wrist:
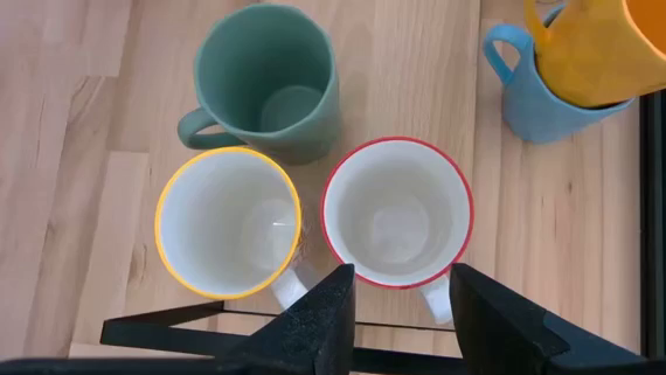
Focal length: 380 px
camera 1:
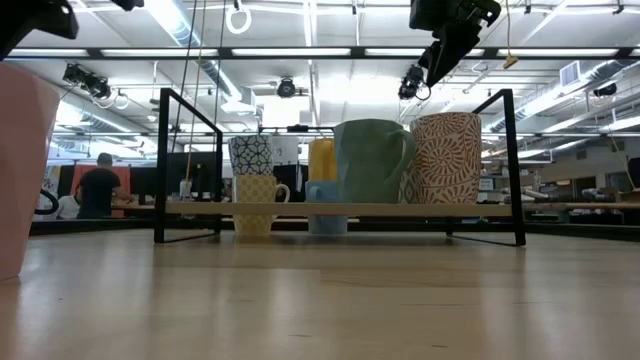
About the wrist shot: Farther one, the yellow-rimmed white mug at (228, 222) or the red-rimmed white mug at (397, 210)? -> red-rimmed white mug
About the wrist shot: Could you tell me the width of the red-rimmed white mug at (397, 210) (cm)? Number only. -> 8.2
